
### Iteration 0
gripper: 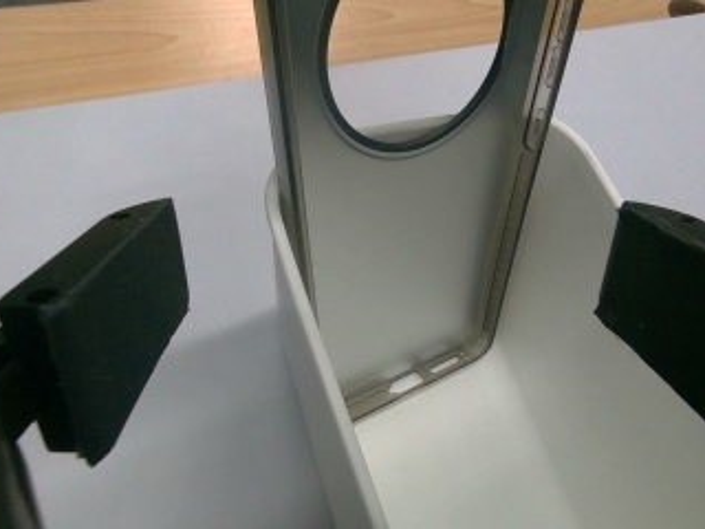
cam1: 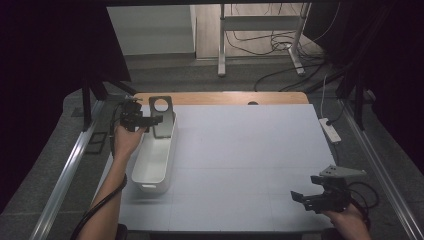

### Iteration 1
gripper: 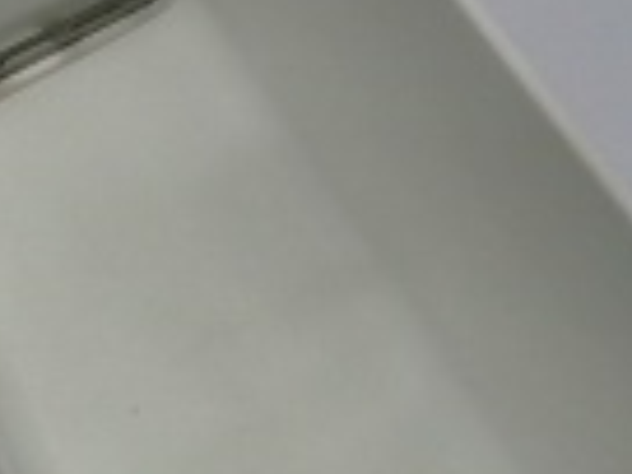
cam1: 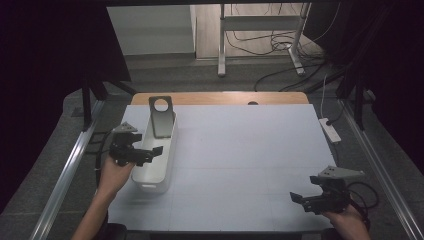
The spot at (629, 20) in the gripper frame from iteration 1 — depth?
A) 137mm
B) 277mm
B
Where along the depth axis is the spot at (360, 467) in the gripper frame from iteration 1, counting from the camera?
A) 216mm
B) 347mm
A
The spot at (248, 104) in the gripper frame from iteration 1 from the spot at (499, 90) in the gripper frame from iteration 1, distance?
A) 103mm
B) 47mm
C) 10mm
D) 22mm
A
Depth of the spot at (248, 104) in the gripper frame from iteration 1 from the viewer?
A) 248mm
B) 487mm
A
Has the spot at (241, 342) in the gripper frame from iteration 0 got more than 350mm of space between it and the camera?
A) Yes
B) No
B
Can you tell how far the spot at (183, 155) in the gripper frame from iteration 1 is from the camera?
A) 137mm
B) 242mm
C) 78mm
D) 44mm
B
